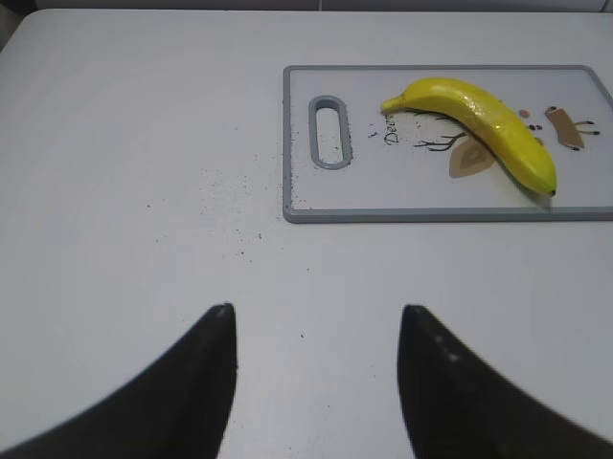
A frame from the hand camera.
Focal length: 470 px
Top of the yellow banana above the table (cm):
3.6
